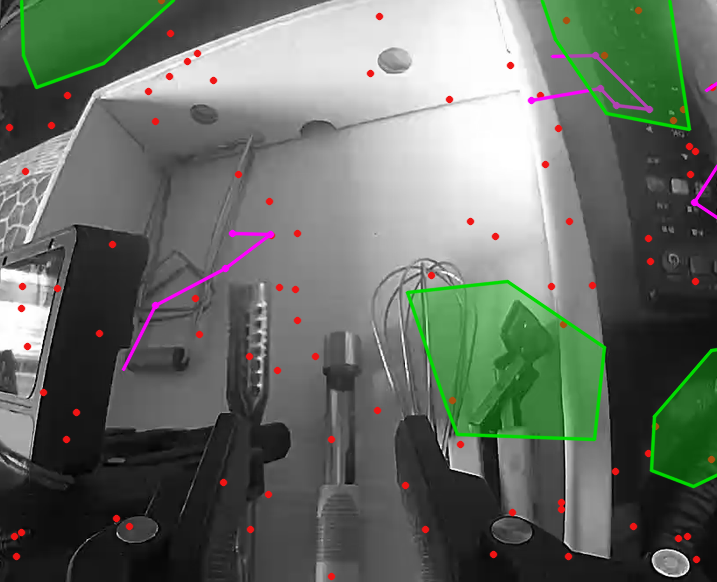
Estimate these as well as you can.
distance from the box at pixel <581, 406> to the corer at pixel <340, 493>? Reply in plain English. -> Around 145 millimeters.
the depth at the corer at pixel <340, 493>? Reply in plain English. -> Around 255 millimeters.
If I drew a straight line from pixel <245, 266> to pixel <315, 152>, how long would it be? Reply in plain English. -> Around 99 millimeters, point to point.
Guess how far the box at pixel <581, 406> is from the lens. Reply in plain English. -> Its depth is about 150 millimeters.
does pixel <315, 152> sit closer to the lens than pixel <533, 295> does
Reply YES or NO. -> NO
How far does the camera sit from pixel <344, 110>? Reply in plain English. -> I'd estimate 366 millimeters.
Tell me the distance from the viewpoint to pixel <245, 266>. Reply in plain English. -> I'd say 354 millimeters.
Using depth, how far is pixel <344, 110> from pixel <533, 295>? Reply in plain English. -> They're about 188 millimeters apart.
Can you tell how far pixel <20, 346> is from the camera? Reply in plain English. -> I'd say 142 millimeters.
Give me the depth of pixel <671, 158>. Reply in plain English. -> Roughly 170 millimeters.
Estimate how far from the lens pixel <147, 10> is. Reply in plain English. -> About 864 millimeters from the camera.
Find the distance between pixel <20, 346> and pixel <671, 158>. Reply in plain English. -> About 231 millimeters, straight-line.
